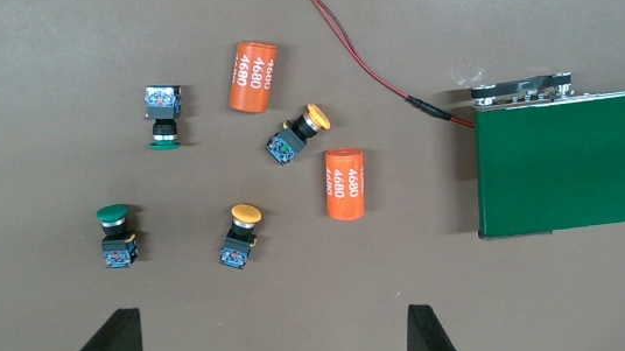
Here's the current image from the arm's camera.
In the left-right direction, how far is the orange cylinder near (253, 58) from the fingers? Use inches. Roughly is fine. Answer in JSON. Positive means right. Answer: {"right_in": -2}
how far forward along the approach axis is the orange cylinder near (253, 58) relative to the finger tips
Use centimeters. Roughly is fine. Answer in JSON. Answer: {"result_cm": 37}
